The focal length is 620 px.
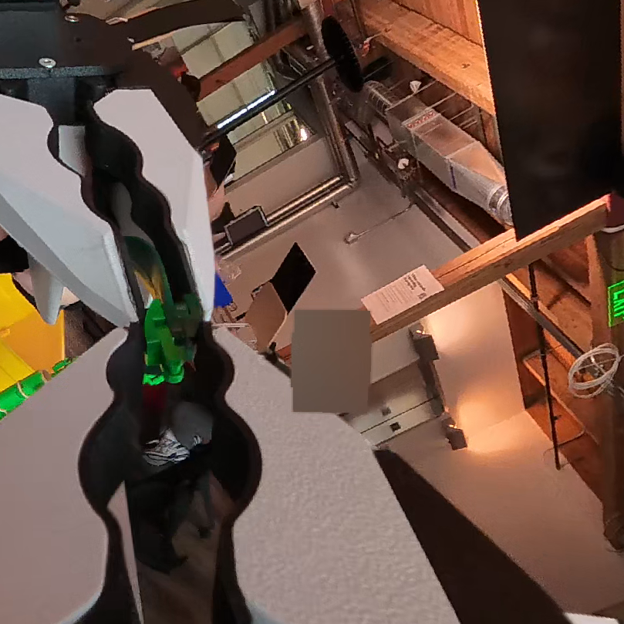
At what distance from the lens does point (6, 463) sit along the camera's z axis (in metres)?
0.08

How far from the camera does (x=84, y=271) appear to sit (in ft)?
0.50

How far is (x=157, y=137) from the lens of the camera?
199mm

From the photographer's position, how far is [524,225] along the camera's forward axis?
3.90m

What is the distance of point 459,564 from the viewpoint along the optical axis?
0.08 m

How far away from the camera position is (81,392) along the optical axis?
0.10 m

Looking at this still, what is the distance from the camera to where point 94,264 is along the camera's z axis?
0.15 meters

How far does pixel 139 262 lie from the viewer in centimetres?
16.7

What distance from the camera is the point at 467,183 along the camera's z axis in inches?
205.33
